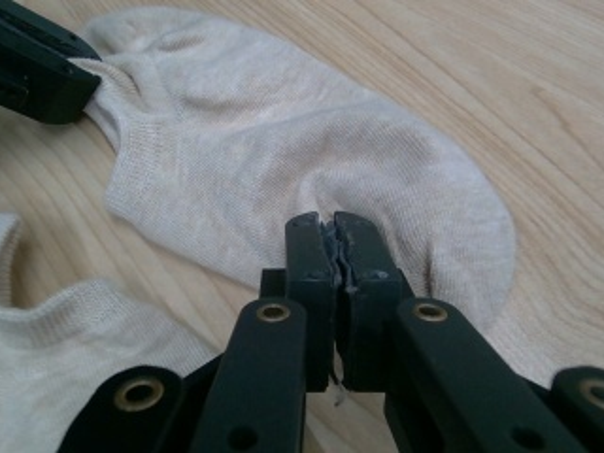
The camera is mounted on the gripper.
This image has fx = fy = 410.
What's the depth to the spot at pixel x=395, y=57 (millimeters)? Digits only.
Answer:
145
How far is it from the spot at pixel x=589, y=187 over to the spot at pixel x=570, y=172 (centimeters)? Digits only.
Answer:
0.6
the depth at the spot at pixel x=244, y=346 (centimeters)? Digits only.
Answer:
6.2
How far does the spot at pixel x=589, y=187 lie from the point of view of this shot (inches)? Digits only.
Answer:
4.6
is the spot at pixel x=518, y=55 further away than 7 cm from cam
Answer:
yep
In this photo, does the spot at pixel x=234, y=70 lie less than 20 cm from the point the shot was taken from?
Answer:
yep
